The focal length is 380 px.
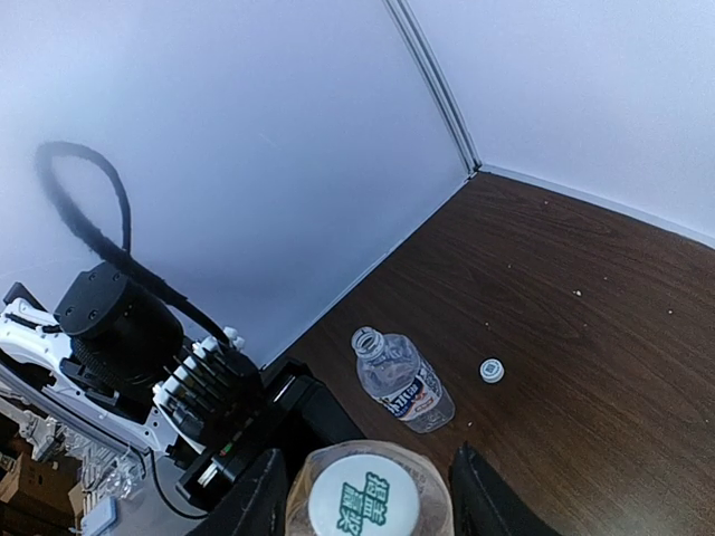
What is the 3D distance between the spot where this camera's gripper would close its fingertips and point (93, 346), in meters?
0.17

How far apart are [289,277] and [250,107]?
1.043 feet

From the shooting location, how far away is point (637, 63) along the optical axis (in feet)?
1.13

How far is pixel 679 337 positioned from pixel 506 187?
0.45m

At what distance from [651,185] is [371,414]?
547 mm

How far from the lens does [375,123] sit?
0.69 metres

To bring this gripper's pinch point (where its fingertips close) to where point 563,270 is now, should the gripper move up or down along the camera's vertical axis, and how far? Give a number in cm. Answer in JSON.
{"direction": "up", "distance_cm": 4.7}

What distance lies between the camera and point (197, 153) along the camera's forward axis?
1.791 feet

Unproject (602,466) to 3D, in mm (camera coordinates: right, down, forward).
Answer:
(260, 217, 315)

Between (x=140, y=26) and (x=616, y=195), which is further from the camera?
(x=616, y=195)

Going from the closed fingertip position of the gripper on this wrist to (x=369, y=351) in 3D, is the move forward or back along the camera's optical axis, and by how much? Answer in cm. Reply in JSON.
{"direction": "forward", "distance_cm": 26.5}

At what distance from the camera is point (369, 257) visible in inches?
30.78

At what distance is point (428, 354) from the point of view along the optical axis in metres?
0.54

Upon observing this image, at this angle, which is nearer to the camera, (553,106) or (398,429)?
(398,429)

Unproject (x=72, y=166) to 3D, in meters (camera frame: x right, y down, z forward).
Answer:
(-0.444, -0.151, 0.447)

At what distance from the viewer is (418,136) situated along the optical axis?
2.434ft

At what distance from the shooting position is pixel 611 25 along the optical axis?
33.8cm

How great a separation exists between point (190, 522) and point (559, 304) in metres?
0.69

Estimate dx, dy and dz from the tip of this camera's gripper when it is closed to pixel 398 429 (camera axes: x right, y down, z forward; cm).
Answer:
(4.6, 16.7, 38.8)

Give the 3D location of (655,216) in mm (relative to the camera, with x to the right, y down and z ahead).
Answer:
(466, -79, 477)

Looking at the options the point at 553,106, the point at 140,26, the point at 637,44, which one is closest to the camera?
the point at 637,44

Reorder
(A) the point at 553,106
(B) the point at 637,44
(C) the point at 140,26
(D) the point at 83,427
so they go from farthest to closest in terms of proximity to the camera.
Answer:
(D) the point at 83,427 → (A) the point at 553,106 → (C) the point at 140,26 → (B) the point at 637,44

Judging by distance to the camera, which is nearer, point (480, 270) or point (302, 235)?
point (480, 270)

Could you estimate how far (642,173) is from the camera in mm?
454

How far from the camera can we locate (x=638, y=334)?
387 millimetres

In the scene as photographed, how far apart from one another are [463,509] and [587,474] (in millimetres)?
365

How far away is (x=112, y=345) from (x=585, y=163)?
26.35 inches
